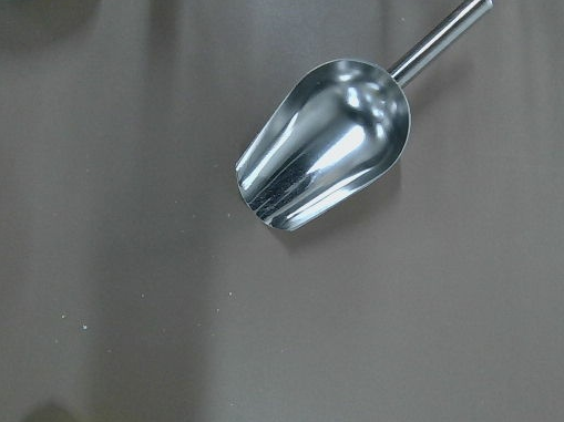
what is distance of the metal scoop seen at column 326, row 146 to the camera
Approximately 39.8cm.
In this photo, does the spot at column 502, row 50 lie less than 29cm from the point the shot was taken from? True or false?
false
Need depth of the spot at column 141, row 356 from the camera.
The camera is 40.4cm from the spot at column 141, row 356.
So how far away from us is the spot at column 26, row 335 in this picture?
Around 40.8cm.
Could you estimate how far the spot at column 326, row 243 is from the camera?
It's 41.3cm away.
Estimate the camera's range to the spot at column 504, row 91.
I'd estimate 42.9cm.
distance camera the spot at column 426, row 286
It's roughly 40.7cm from the lens.
